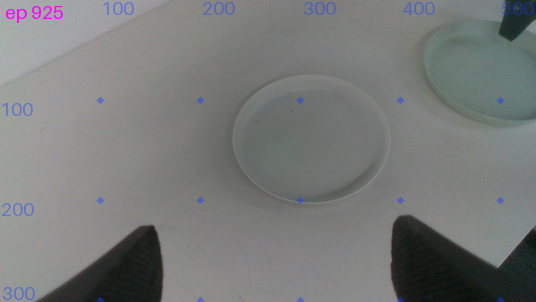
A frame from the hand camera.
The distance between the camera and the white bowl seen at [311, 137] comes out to 46.9 cm.
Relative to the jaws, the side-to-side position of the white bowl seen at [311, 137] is 5.1 cm right.
